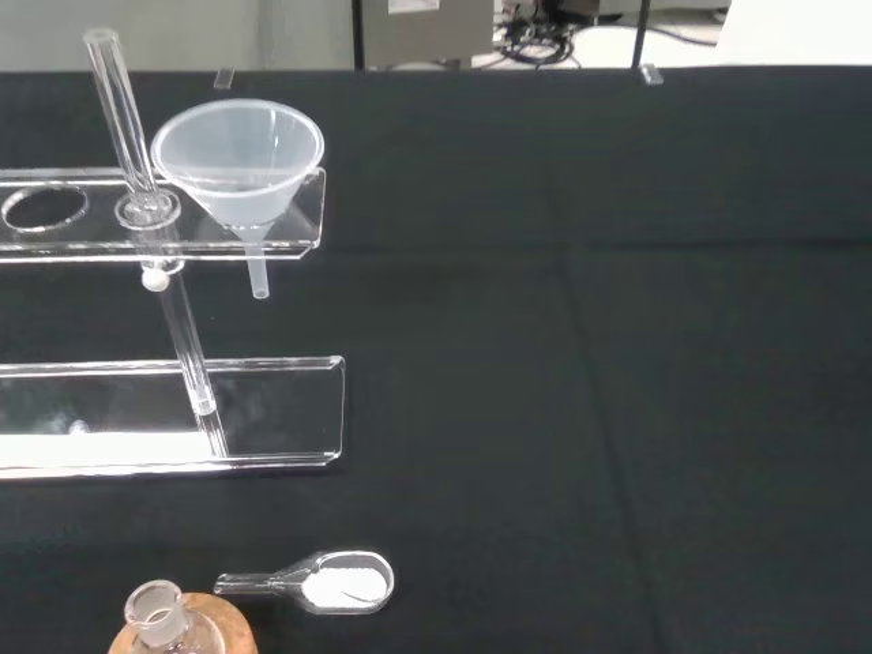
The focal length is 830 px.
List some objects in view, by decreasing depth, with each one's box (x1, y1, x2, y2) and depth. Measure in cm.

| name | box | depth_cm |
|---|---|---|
| clear acrylic rack | [0, 30, 345, 480] | 60.2 |
| clear scoop | [214, 550, 395, 614] | 50.8 |
| white plastic funnel | [151, 99, 324, 298] | 48.0 |
| clear glass tube | [84, 29, 228, 456] | 46.8 |
| clear glass flask | [124, 580, 225, 654] | 40.8 |

